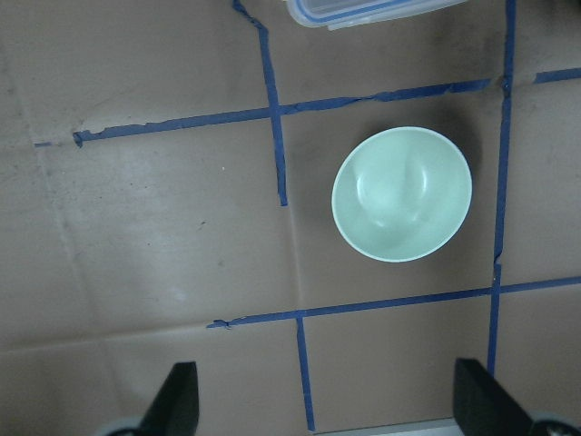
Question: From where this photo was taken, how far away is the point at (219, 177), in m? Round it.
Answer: 0.44 metres.

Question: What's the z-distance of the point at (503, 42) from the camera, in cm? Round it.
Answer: 41 centimetres.

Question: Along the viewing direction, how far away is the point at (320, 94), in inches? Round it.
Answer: 16 inches.

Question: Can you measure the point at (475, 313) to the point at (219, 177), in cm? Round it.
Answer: 35 centimetres.

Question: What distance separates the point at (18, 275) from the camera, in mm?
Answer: 475 millimetres.

